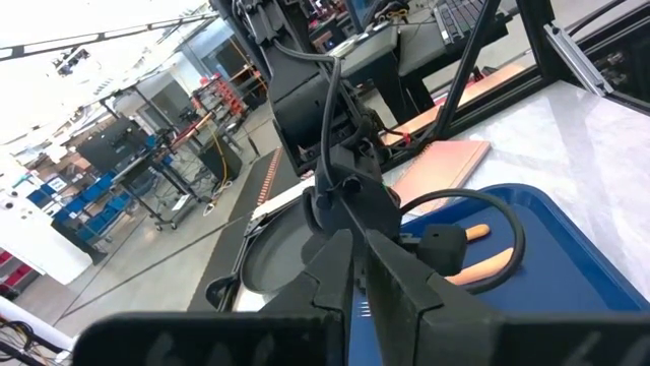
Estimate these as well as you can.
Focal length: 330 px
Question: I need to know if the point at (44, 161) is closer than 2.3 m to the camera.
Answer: No

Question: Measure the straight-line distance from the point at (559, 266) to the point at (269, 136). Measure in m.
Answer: Roughly 5.19 m in a straight line.

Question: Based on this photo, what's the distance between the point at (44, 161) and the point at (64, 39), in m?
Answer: The distance is about 2.20 m.

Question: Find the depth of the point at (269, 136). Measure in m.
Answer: 5.32 m, roughly.

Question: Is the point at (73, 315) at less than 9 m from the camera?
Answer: Yes

